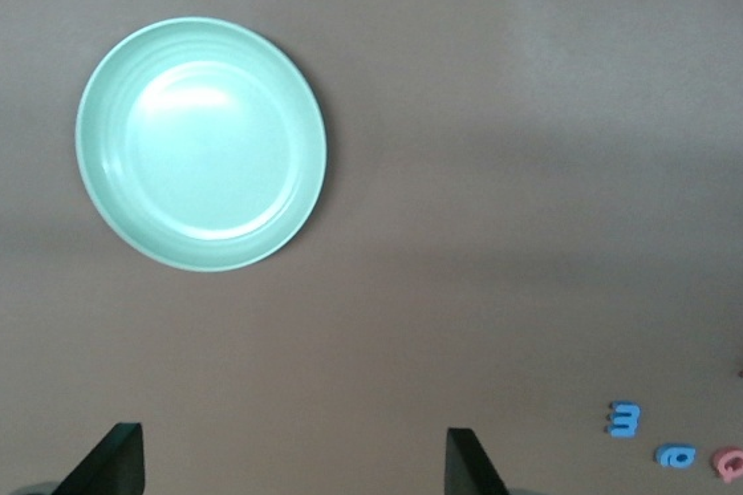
Q1. Teleop here, how wide is the green plate so I can set the jaws in metres?
A1. 0.200

